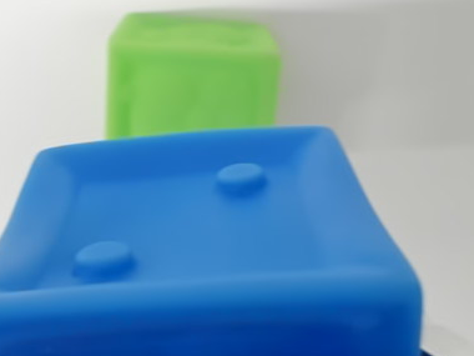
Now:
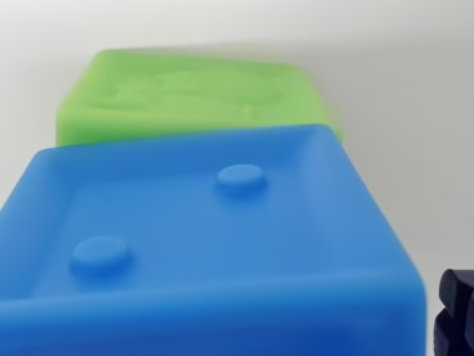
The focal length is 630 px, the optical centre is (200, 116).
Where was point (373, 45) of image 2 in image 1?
[311, 10]
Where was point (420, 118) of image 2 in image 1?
[345, 61]
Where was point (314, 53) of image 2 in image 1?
[272, 16]
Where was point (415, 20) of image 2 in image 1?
out of view
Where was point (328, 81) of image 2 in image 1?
[282, 35]
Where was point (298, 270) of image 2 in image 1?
moved
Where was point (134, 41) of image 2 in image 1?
[150, 8]
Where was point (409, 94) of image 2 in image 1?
[337, 44]
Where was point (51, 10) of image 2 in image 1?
out of view
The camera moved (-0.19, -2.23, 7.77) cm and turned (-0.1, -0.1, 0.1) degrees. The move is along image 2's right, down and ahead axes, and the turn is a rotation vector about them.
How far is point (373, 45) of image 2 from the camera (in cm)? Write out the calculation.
Same point in image 1: (311, 10)
Lens distortion: small
Without the rotation = (311, 10) rotated by (0.1, 0.1, -0.1) degrees = (312, 9)
Parallax in x = 312 − 373 = -61 px
Pixels from centre = 312 − 200 = 112 px
Depth = (focal length × move right − pixels from centre × move ahead) ÷ parallax = (630 × (-0.19) − 112 × 7.77) ÷ (-61) = (-119.7 − 870.24) ÷ (-61) = -989.94 ÷ (-61) = 16.2 cm
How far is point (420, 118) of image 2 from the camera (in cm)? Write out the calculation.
Same point in image 1: (345, 61)
Lens distortion: small
Without the rotation = (345, 61) rotated by (0.1, 0.1, -0.1) degrees = (346, 60)
Parallax in x = 346 − 420 = -74 px
Pixels from centre = 346 − 200 = 146 px
Depth = (focal length × move right − pixels from centre × move ahead) ÷ parallax = (630 × (-0.19) − 146 × 7.77) ÷ (-74) = (-119.7 − 1134.42) ÷ (-74) = -1254.12 ÷ (-74) = 16.9 cm
